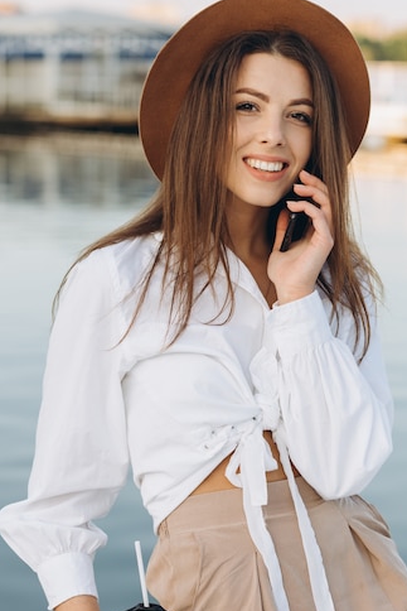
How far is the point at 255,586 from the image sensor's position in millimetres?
1501

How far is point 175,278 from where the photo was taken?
66.4 inches

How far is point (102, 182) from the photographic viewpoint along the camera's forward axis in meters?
17.4

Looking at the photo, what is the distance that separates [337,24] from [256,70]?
144 millimetres

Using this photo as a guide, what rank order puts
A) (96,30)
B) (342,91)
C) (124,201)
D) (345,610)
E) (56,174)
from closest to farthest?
(345,610), (342,91), (124,201), (56,174), (96,30)

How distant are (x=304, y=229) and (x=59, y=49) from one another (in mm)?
32322

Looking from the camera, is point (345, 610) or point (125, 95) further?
point (125, 95)

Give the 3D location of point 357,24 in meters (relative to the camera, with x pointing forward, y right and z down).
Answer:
(60.09, 7.58, -13.82)

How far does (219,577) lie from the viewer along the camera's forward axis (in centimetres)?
151

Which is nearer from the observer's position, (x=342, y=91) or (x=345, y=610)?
(x=345, y=610)

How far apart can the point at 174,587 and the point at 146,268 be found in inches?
17.3

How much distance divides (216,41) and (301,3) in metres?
0.14

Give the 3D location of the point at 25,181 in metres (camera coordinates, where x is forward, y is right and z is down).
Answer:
(17.37, -2.53, -1.77)

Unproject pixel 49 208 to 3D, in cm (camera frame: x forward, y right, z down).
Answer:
(1422, -179, -112)

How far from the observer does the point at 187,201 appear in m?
1.75

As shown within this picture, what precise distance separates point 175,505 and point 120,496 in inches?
120

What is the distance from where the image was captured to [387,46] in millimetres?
55118

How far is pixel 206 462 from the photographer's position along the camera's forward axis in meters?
1.59

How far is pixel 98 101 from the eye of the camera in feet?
106

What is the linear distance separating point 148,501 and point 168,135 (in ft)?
1.87

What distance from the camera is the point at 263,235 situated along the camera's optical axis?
1873mm

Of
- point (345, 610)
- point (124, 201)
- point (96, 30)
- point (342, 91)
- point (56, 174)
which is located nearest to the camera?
point (345, 610)

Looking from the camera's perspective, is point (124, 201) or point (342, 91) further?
point (124, 201)
